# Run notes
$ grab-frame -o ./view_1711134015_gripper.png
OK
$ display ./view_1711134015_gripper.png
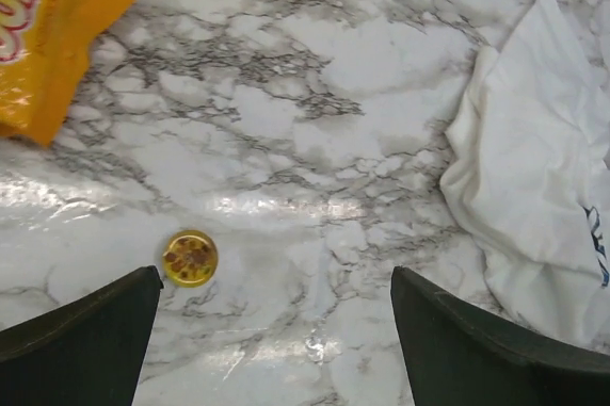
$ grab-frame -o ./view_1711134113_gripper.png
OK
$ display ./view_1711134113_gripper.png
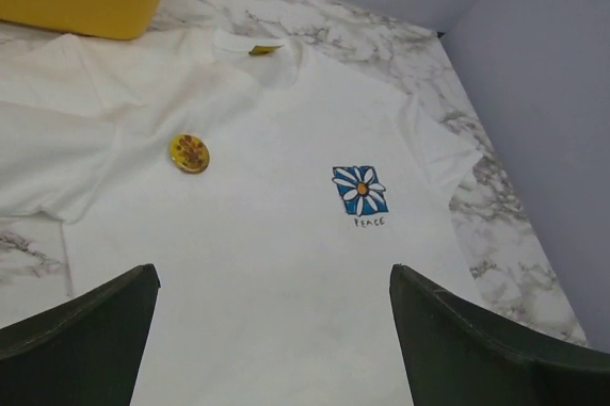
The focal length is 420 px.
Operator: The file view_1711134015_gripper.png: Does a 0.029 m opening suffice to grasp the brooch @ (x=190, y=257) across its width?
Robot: No
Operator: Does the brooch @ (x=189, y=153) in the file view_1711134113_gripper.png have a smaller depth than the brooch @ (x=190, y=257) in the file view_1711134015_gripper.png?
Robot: No
